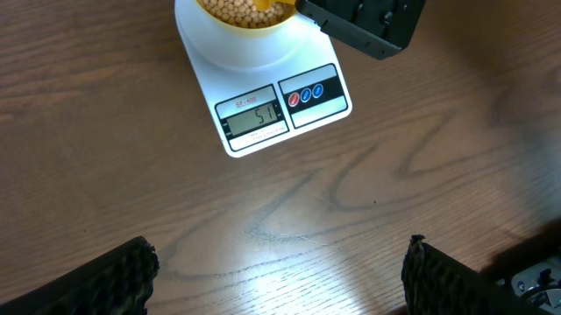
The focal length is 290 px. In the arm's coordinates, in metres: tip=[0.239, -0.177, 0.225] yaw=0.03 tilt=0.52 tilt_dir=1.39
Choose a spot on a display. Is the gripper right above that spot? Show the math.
Display: at (256, 118)
Going straight down, the gripper lands at: (257, 197)
Error right in the image ≈ -0.003 m
Error up in the image ≈ 0.087 m
Image right, in the arm's axes = (cos(yaw), sin(yaw)) = (cos(0.03), sin(0.03)) = (1.000, 0.030)
Image up, in the arm's axes = (-sin(yaw), cos(yaw)) = (-0.030, 1.000)
Move = error right * image right + error up * image up = -0.003 * (1.000, 0.030) + 0.087 * (-0.030, 1.000) = (-0.006, 0.087) m
Target = tip + move = (0.239, -0.177) + (-0.006, 0.087) = (0.233, -0.090) m
Distance to move = sqrt((-0.006)^2 + 0.087^2) = 0.087 m
Lined up (within 0.02 m)? 0.087 >= 0.02, so no
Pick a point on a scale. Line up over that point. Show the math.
Scale: at (269, 74)
Going straight down, the gripper lands at: (257, 197)
Error right in the image ≈ 0.010 m
Error up in the image ≈ 0.134 m
Image right, in the arm's axes = (cos(yaw), sin(yaw)) = (cos(0.03), sin(0.03)) = (1.000, 0.030)
Image up, in the arm's axes = (-sin(yaw), cos(yaw)) = (-0.030, 1.000)
Move = error right * image right + error up * image up = 0.010 * (1.000, 0.030) + 0.134 * (-0.030, 1.000) = (0.006, 0.134) m
Target = tip + move = (0.239, -0.177) + (0.006, 0.134) = (0.245, -0.043) m
Distance to move = sqrt(0.006^2 + 0.134^2) = 0.134 m
Lined up before moving (within 0.02 m)? 0.134 >= 0.02, so no
